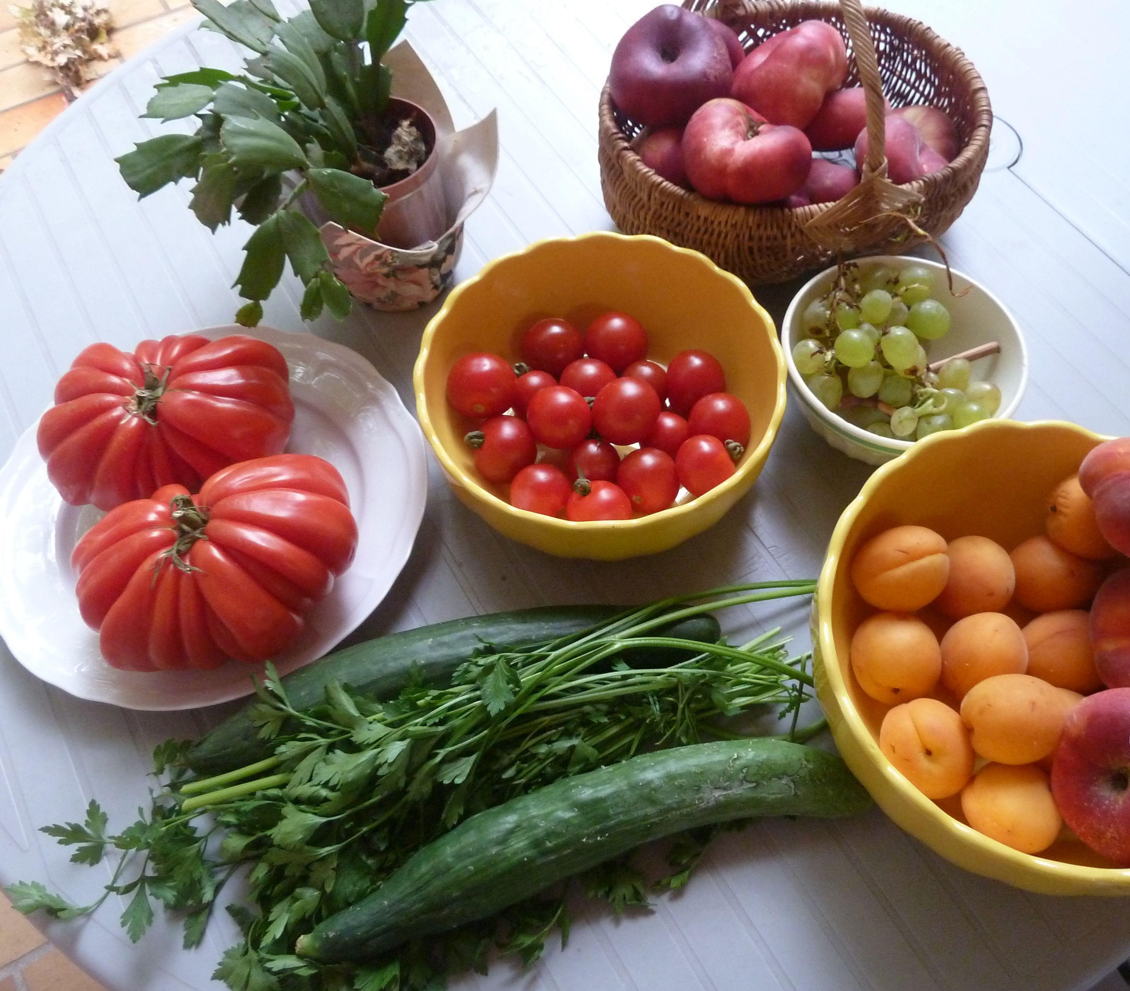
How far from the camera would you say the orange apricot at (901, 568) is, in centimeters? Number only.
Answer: 52.3
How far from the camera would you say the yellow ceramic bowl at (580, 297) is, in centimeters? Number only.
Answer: 66.7
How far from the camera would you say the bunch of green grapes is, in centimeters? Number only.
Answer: 59.4
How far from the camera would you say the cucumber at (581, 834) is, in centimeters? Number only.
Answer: 51.0
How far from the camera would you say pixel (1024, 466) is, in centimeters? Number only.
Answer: 55.6
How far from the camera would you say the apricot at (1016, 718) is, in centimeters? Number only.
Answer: 48.0
